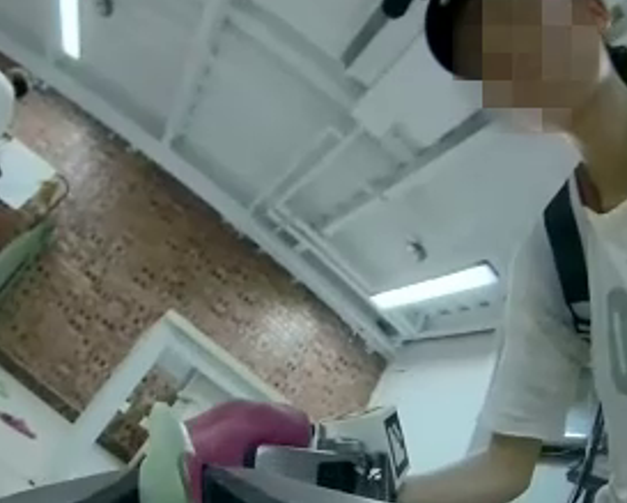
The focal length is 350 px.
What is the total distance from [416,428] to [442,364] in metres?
0.713

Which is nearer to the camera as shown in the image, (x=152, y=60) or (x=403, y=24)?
(x=403, y=24)

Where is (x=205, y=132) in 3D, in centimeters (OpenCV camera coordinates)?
(-100.7, -122.5, 333.9)

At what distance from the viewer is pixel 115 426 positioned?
7.552 feet

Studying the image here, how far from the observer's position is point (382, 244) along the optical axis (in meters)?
3.475

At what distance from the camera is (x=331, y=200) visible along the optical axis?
3.390 m

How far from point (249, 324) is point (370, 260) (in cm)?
138.2

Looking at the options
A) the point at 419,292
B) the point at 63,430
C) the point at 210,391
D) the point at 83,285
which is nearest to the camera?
the point at 210,391

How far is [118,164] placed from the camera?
119.75 inches

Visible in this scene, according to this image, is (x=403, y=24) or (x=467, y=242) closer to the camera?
(x=403, y=24)

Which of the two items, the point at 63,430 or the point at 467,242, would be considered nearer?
the point at 63,430

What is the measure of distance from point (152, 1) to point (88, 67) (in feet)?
4.379

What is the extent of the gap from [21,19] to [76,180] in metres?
2.341

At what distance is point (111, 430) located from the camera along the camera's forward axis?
2267 millimetres

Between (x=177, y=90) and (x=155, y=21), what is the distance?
635mm

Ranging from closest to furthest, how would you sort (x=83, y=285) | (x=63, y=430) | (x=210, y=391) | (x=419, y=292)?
(x=210, y=391) → (x=63, y=430) → (x=83, y=285) → (x=419, y=292)

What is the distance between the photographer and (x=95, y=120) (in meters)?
3.053

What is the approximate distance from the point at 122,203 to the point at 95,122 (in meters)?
1.010

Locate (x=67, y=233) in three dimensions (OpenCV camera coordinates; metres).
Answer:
(-2.116, -0.222, 2.547)

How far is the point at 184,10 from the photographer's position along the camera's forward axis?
239.7cm

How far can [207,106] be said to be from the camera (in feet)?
10.115

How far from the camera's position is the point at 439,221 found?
3.037m

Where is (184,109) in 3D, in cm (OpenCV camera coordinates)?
(-111.2, -137.5, 304.2)
